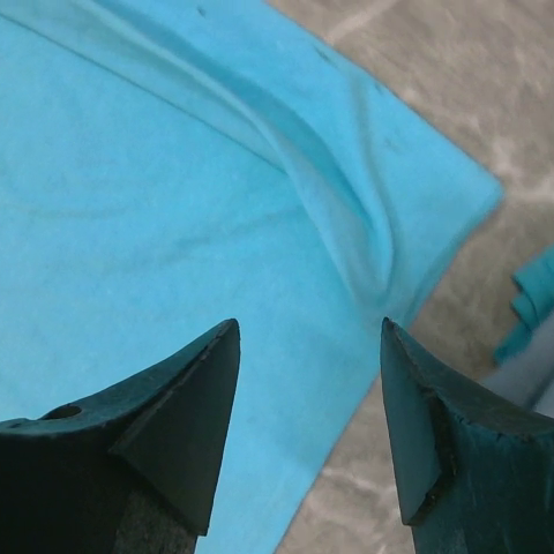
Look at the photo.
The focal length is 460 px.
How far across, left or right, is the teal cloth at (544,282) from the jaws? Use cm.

Right: 11.5 centimetres.

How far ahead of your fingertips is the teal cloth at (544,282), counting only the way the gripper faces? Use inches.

2.4 inches.

